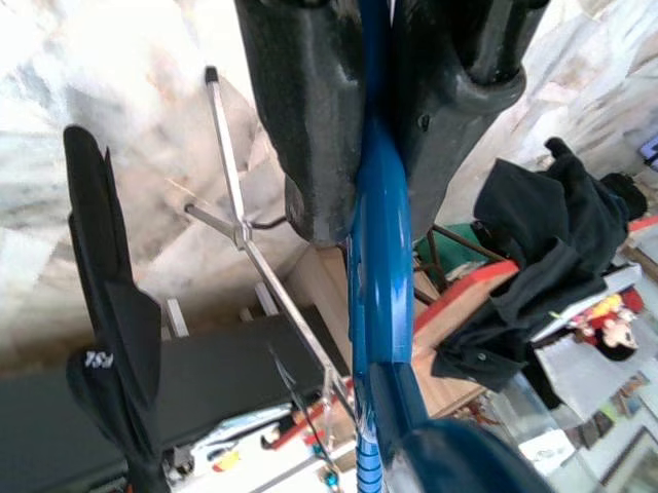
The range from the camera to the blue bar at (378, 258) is 6.6 cm.
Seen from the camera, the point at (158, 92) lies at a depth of 90.9 cm.
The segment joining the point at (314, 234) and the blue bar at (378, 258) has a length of 2.5 cm.
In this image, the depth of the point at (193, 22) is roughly 82.2 cm.
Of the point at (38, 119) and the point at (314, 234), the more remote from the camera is the point at (38, 119).
